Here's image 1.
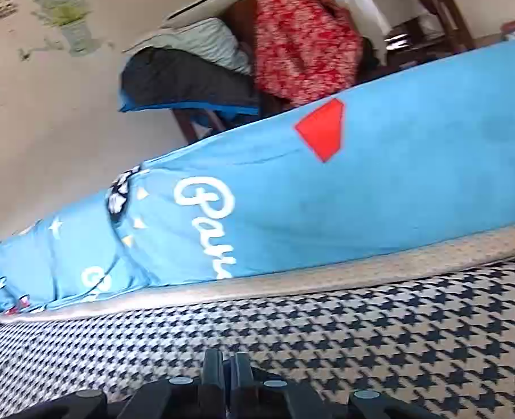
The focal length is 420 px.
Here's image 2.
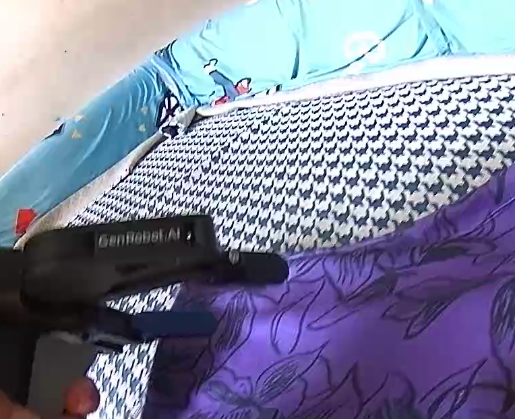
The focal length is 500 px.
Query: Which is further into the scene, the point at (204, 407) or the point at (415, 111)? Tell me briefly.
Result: The point at (415, 111) is farther.
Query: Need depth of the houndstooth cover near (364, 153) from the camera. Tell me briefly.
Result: Its depth is about 496 mm.
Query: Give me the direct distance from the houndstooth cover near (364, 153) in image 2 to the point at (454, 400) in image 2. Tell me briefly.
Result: About 333 mm apart.
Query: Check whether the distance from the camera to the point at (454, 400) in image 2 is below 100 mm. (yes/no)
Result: no
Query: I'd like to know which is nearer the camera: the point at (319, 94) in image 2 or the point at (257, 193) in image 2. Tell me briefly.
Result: I'd say the point at (257, 193) in image 2.
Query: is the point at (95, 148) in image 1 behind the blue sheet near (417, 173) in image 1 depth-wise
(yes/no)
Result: yes
